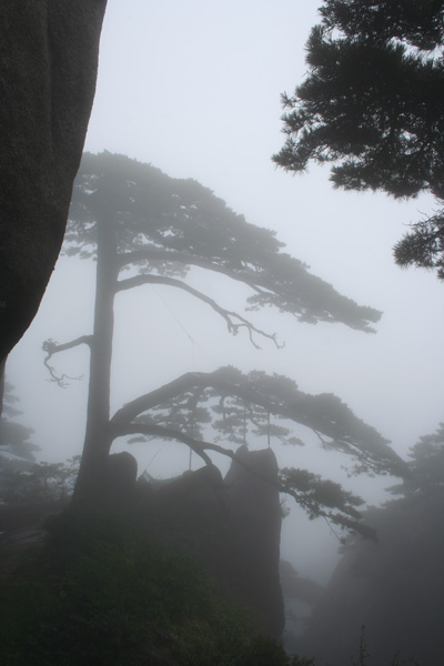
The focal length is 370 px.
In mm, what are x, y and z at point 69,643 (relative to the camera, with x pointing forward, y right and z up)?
(5430, -2223, -4519)

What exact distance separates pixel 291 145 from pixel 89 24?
2.80 meters

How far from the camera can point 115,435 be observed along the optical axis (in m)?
13.4

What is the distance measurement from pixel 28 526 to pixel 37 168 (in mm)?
14607

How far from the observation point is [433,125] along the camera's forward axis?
468cm

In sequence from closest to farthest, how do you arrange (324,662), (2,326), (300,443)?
(2,326), (300,443), (324,662)

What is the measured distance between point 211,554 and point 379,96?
1299 cm

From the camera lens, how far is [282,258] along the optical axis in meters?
13.4

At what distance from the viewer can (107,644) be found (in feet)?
17.5

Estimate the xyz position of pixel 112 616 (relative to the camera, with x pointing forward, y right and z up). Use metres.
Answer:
(5.75, -1.69, -4.38)

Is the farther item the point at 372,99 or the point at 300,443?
the point at 300,443

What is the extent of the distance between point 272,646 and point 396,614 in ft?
80.6

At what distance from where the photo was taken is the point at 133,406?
13625 millimetres

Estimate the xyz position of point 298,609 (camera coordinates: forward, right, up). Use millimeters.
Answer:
(36156, 7375, -26864)

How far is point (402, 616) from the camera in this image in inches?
904

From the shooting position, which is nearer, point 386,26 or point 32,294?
point 32,294

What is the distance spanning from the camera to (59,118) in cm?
246

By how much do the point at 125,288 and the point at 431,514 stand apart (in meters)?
28.5

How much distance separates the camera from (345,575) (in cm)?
2898

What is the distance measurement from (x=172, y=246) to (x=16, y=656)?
11.0 metres

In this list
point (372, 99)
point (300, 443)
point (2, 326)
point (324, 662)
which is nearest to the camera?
point (2, 326)

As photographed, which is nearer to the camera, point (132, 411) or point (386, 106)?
point (386, 106)

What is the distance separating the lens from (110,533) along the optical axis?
941 centimetres
